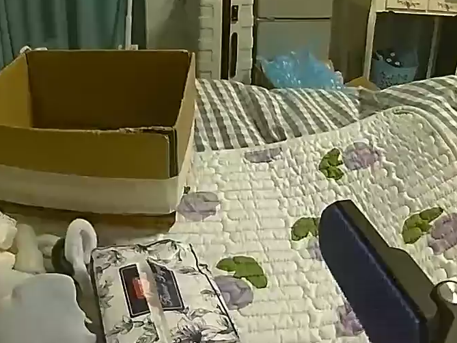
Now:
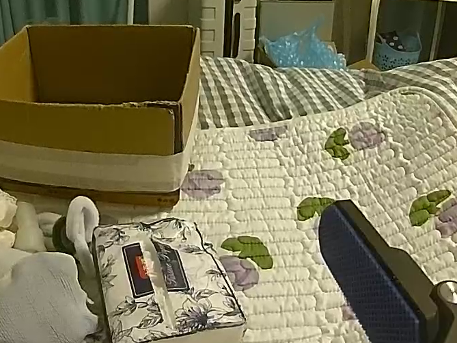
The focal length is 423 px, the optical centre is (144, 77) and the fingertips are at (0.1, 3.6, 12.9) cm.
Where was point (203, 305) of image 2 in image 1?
[198, 324]
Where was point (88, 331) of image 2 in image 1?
out of view
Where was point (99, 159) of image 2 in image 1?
[97, 183]
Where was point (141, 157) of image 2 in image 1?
[138, 181]
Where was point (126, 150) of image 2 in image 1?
[123, 174]
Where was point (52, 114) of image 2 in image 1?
[50, 139]
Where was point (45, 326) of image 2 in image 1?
out of view
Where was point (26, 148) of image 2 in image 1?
[26, 172]
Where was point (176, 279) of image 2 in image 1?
[171, 299]
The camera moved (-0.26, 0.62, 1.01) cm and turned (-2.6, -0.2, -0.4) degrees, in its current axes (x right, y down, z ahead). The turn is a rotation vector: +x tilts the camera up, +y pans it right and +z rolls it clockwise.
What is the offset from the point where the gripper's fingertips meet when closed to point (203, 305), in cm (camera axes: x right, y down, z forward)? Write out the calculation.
Match in image 1: (198, 324)
Lens distortion: too large to triangulate
Estimated depth ≈ 23.0 cm
Right of the camera ≈ 3.6 cm
Down from the camera ≈ 13.9 cm
Offset = (right, down, depth) − fingertips = (3.6, 13.9, 23.0) − (0.1, 3.6, 12.9) = (3.5, 10.3, 10.1) cm
Between the fingers? no
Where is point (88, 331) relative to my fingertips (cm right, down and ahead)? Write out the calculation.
Match in image 1: out of view, so can't triangulate
Estimated depth ≈ 22.7 cm
Right of the camera ≈ -3.5 cm
Down from the camera ≈ 15.7 cm
Offset = (right, down, depth) − fingertips = (-3.5, 15.7, 22.7) − (0.1, 3.6, 12.9) = (-3.6, 12.1, 9.8) cm
Between the fingers? no
